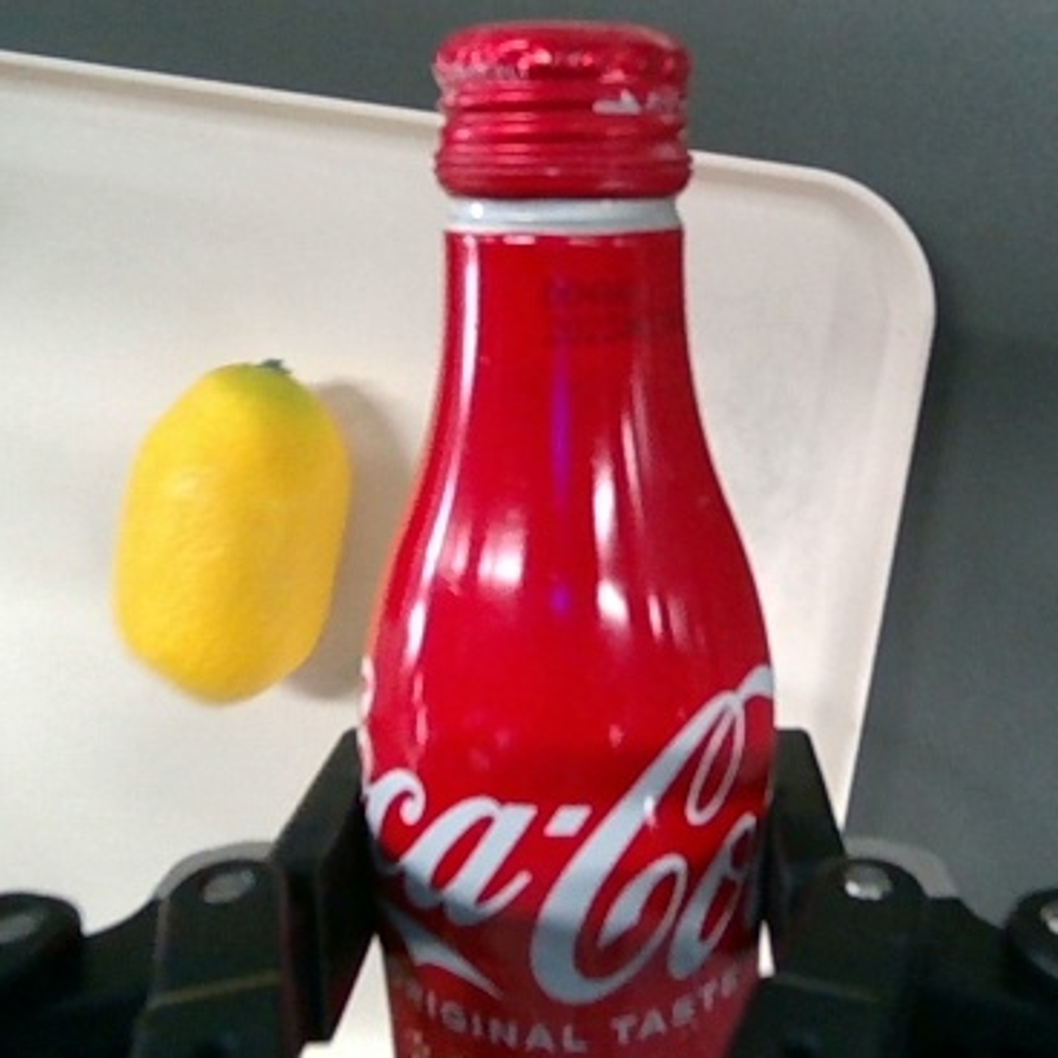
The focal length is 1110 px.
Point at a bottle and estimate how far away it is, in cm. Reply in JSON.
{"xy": [570, 662], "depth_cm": 11.1}
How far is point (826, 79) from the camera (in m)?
0.287
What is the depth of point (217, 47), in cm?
30.5
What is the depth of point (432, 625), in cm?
11.6
